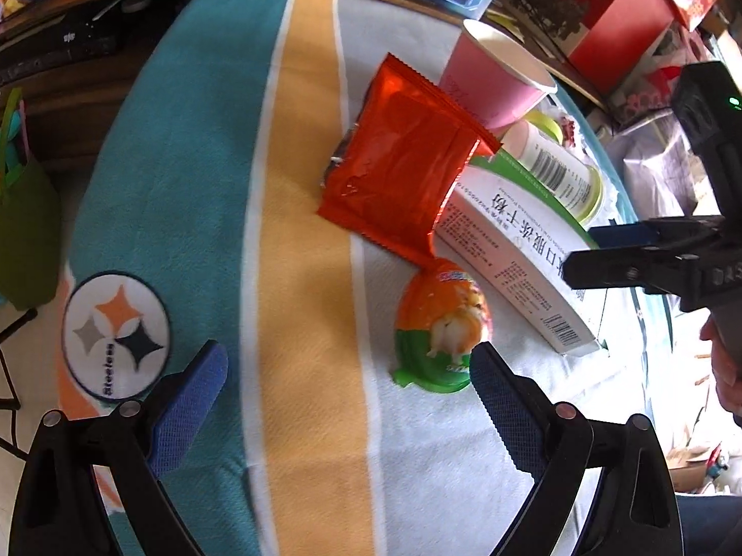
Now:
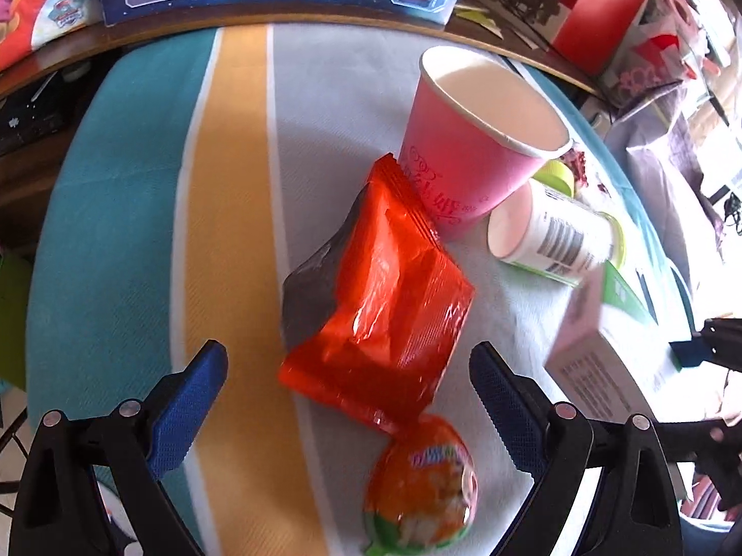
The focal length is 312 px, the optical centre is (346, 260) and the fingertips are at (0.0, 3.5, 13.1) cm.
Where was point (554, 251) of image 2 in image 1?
[542, 174]
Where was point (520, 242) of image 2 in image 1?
[518, 159]
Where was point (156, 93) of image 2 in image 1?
[239, 19]
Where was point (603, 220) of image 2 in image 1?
[584, 167]
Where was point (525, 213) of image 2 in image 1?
[521, 140]
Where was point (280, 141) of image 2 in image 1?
[345, 67]
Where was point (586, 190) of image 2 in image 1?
[573, 149]
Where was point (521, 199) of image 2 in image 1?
[520, 130]
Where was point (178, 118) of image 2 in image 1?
[263, 38]
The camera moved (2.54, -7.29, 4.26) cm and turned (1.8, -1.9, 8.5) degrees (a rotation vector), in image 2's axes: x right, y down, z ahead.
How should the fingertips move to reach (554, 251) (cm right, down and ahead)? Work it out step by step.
Same point in image 1: (542, 174)
Lens distortion: too large to triangulate
Estimated depth: about 13.6 cm
Right of the camera: about 10.8 cm
Down from the camera: about -0.5 cm
Offset = (right, down, depth) - fingertips = (10.8, -0.5, 13.6) - (0.0, 3.5, 13.1) = (10.8, -4.0, 0.5) cm
If I closed now, would that point be between the fingertips? no
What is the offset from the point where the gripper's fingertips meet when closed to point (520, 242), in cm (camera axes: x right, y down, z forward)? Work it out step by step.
Same point in image 1: (518, 159)
Lens distortion: too large to triangulate
Estimated depth: about 13.9 cm
Right of the camera: about 8.7 cm
Down from the camera: about -0.9 cm
Offset = (right, down, depth) - fingertips = (8.7, -0.9, 13.9) - (0.0, 3.5, 13.1) = (8.7, -4.4, 0.8) cm
If I closed now, would that point be between the fingertips? no
